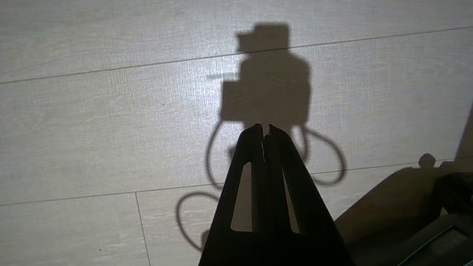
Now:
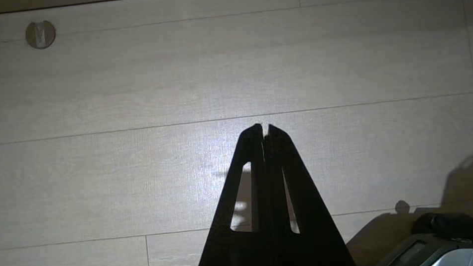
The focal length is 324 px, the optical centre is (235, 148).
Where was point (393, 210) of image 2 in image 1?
[416, 164]
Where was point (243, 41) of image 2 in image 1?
out of view
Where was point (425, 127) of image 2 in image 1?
[470, 66]
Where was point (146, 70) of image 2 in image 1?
out of view
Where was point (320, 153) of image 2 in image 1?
[337, 98]
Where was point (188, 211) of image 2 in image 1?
[181, 166]
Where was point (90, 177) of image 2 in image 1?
[64, 128]
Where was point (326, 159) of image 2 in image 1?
[344, 106]
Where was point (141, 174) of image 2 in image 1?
[123, 125]
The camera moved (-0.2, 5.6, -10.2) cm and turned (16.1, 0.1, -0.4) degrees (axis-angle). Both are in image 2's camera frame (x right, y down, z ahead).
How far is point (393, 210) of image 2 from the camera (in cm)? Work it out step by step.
In image 1: (416, 164)
Lens distortion: small
Corrected for the turn = (416, 164) rotated by (-16.1, -0.1, 0.4) degrees = (425, 260)
Shift in y = 260 - 210 = 50 px
Pixels from centre = 260 - 148 = 112 px
Depth = (focal length × move down - pixels from centre × move ahead) / shift = (324 × 5.6 - 112 × (-10.2)) / 50 = (1814.4 - (-1142.4)) / 50 = 2956.8 / 50 = 59.1 cm
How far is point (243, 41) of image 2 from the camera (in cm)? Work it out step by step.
In image 1: out of view, so can't triangulate
Depth ≈ 60.5 cm
